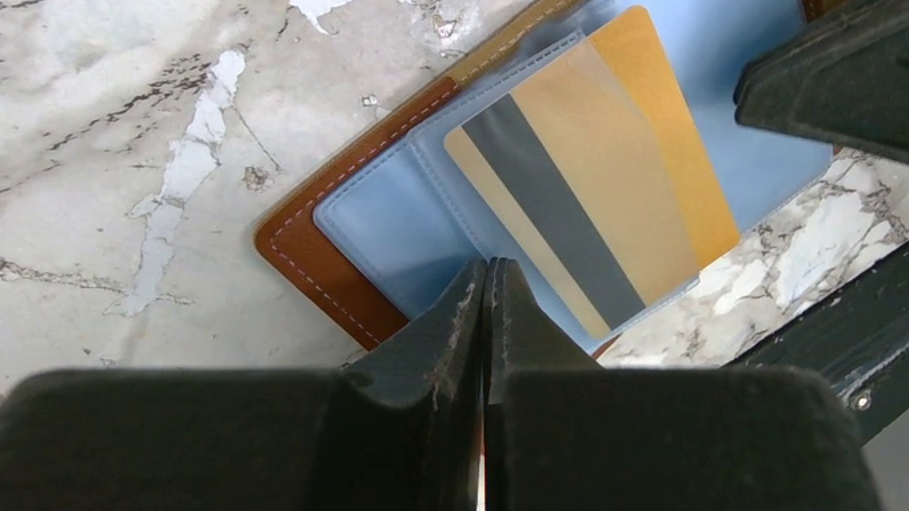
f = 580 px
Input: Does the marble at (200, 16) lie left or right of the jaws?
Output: left
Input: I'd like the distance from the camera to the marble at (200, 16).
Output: approximately 10.8 centimetres
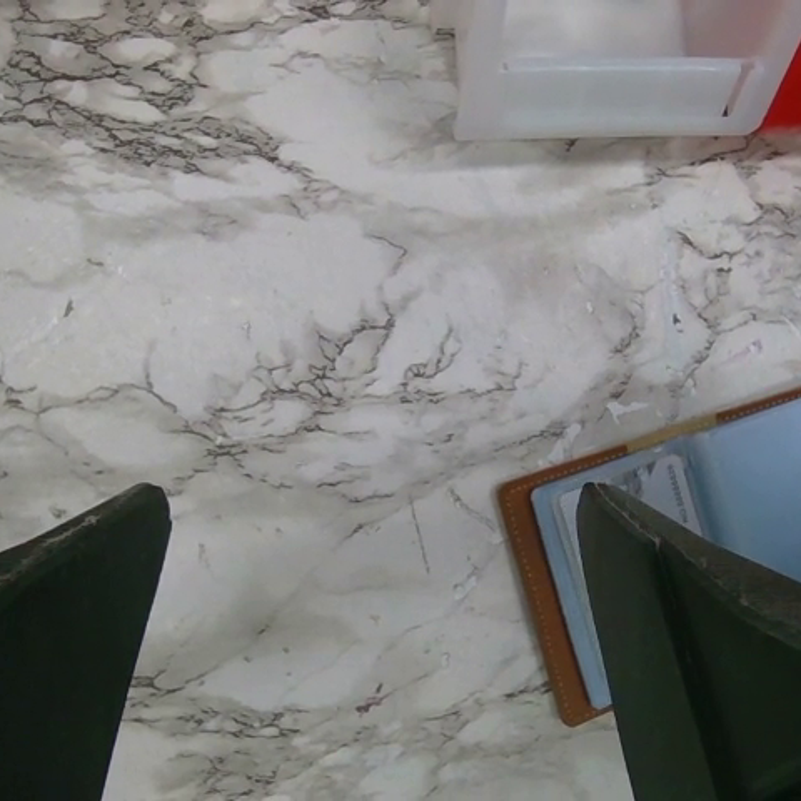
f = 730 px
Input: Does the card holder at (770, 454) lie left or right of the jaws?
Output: right
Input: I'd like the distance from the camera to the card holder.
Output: approximately 30.6 centimetres
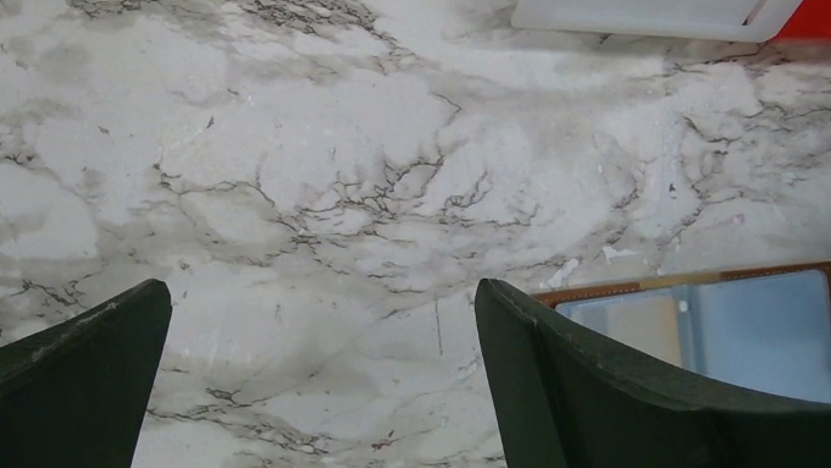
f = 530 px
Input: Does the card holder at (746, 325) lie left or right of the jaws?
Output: right
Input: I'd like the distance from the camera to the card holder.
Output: approximately 26.4 centimetres
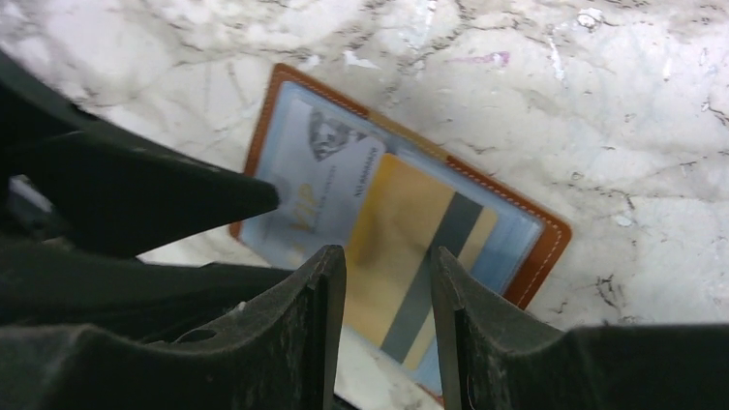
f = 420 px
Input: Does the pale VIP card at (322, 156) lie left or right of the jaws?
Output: left
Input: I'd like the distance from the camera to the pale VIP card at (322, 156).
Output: approximately 19.9 centimetres
